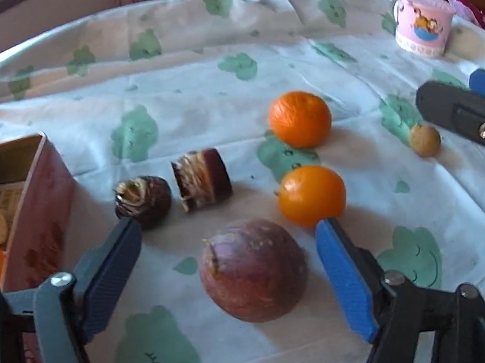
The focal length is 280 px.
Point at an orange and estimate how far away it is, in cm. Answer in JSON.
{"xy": [299, 116], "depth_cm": 19.1}
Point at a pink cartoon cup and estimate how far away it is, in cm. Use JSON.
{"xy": [422, 15], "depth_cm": 29.5}
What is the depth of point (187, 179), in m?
0.156
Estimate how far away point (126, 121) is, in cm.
24.9
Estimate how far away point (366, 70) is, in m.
0.295
